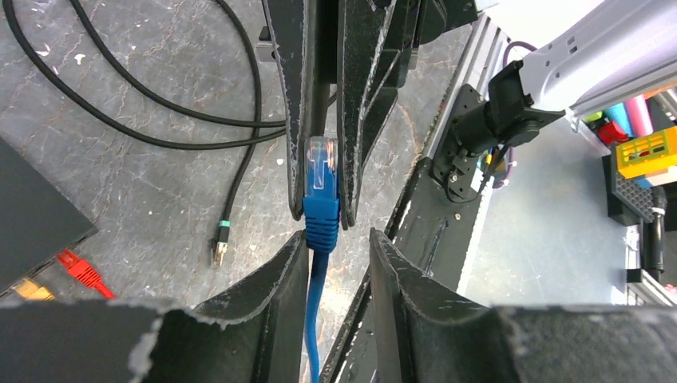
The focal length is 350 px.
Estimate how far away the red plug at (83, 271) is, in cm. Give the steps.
Real size ≈ 4.6 cm
Endpoints: (58, 254), (111, 291)
Apparent size = √((111 - 58)² + (291 - 254)²) = 65 px
Distance = focal length × real size / apparent size = 350 × 4.6 / 65 = 24.8 cm
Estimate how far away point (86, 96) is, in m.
0.305
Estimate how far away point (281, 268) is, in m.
0.097
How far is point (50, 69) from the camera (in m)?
0.297
